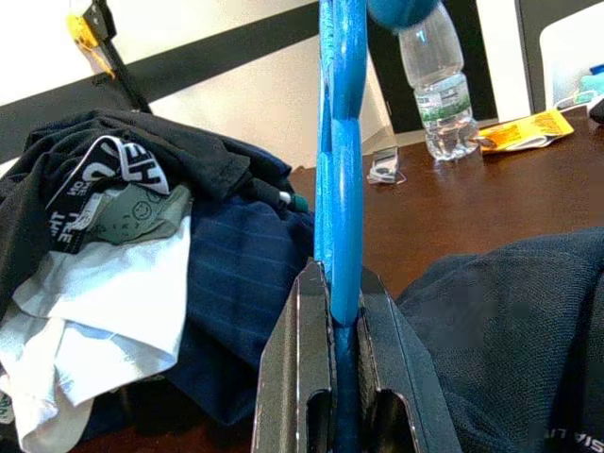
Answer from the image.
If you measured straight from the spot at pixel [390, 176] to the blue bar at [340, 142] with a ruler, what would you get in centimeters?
56.3 centimeters
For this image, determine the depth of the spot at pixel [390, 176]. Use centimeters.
61.6 centimeters
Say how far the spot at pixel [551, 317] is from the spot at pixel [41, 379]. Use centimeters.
25.7 centimeters
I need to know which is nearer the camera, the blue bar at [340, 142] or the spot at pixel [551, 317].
the blue bar at [340, 142]
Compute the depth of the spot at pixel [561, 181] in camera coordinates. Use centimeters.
42.9 centimeters
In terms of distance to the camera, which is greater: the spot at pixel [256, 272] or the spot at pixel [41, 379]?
the spot at pixel [256, 272]
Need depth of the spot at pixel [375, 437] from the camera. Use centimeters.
7.0 centimeters
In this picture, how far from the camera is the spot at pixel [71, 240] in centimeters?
26.9 centimeters
